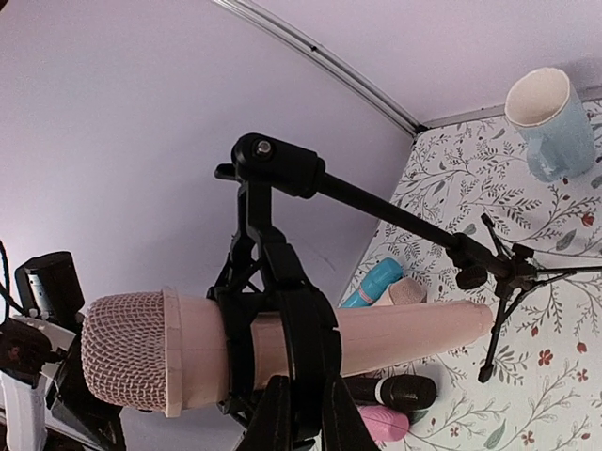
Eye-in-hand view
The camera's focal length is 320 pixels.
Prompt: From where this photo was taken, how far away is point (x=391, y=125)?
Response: It's about 67.9 centimeters away.

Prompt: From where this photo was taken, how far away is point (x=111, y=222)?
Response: It's about 50.7 centimeters away.

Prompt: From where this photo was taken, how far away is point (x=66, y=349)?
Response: It's about 21.3 centimeters away.

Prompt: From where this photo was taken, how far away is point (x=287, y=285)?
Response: It's about 10.2 centimeters away.

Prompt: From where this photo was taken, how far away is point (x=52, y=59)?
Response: It's about 42.7 centimeters away.

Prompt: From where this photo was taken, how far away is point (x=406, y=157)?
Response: It's about 70.0 centimeters away.

